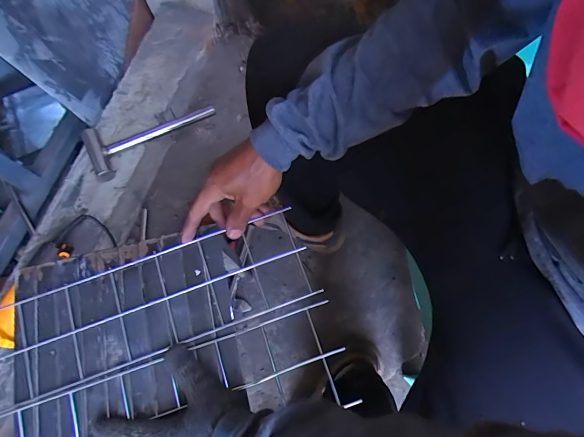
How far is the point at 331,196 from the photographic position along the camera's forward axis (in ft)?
2.241

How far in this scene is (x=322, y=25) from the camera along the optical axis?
2.772 feet

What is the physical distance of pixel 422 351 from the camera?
761mm

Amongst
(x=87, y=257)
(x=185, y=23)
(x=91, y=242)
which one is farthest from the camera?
(x=185, y=23)

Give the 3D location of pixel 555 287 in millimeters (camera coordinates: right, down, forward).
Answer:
(239, 62, 326)

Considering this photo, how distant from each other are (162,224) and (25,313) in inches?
17.64

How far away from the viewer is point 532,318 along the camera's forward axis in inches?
13.11

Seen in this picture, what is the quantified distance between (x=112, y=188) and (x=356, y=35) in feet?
2.072

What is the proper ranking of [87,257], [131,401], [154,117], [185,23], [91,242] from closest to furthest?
[131,401]
[87,257]
[91,242]
[154,117]
[185,23]

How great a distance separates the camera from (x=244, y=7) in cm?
96.1

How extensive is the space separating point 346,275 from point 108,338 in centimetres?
52.5

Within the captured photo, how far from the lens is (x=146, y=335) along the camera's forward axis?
41.5cm

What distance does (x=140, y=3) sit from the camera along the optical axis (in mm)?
965

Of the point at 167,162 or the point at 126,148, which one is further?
the point at 167,162

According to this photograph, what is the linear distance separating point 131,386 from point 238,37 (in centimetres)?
92.0

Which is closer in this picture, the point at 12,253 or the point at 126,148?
the point at 126,148

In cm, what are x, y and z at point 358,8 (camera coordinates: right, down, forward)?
(15.1, -47.6, 81.2)

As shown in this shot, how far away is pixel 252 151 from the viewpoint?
0.375 metres

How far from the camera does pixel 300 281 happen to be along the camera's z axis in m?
0.821

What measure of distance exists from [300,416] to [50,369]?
0.306 m

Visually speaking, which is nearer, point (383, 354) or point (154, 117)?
point (383, 354)

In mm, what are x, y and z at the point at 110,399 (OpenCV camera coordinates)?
(-201, 201, 399)

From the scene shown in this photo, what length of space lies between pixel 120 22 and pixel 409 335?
1.054 metres
